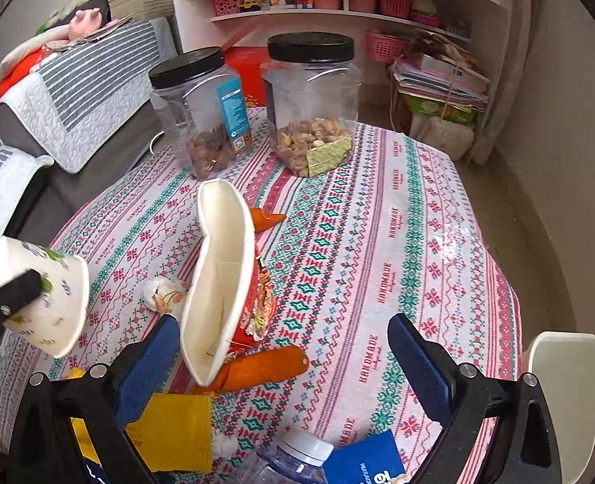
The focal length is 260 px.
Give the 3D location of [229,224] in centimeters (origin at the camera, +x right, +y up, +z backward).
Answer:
(-4.3, 1.1, -15.9)

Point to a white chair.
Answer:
(564, 390)

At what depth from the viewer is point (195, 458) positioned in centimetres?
11.2

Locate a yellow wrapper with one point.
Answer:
(172, 432)

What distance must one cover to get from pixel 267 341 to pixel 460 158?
0.900 meters

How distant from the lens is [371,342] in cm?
19.3

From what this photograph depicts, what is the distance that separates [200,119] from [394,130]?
2.686ft

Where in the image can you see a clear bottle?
(285, 474)

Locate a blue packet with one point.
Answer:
(368, 474)

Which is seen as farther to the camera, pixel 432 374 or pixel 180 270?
pixel 180 270

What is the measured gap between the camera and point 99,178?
583mm

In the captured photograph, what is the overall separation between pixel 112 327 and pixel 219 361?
0.170 metres

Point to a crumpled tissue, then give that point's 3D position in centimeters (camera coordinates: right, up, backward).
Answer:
(164, 292), at (-10.8, -4.1, -18.7)

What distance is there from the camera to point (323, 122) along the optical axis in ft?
0.859

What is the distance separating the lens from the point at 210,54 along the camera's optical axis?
21.3 cm

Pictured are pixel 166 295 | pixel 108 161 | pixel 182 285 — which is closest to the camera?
pixel 166 295

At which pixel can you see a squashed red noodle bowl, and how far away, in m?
(223,282), 0.135 m

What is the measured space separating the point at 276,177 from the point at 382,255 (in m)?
0.162

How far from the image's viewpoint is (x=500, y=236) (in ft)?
1.900

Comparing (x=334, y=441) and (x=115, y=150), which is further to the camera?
(x=115, y=150)

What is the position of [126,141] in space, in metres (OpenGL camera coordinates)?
(-0.564, 0.339, -0.670)

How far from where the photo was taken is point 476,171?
2.424 feet

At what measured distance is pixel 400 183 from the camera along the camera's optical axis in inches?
11.64
